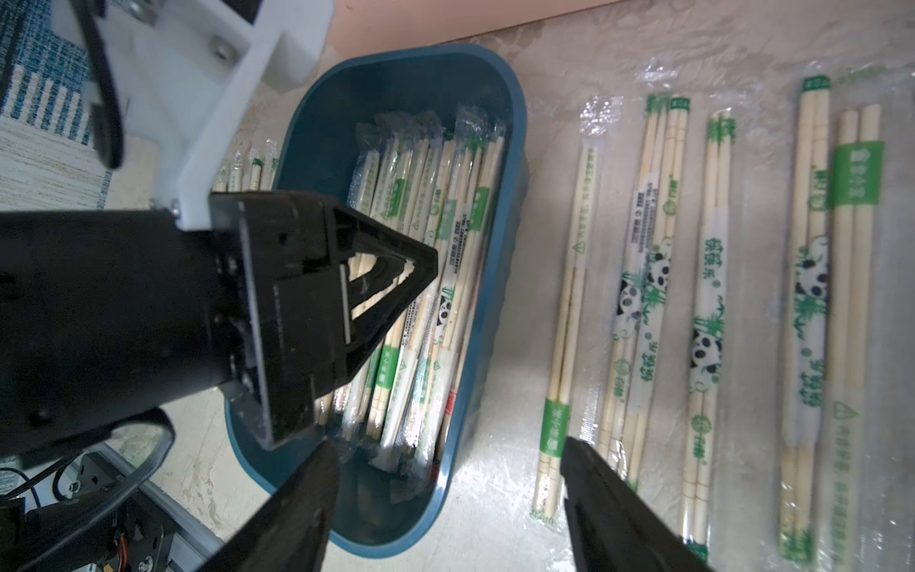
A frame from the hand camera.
Which direction, left or right, aligns the end effector with the dark teal storage box located at 436,78? Answer: left
in gripper frame, up/down to the dark teal storage box located at 436,78, in centimetres? Answer: up 10.4 centimeters
how much further does the gripper need to advance to be level with the dark teal storage box located at 436,78
(Unit: centimetres) Answer: approx. 15.9 centimeters
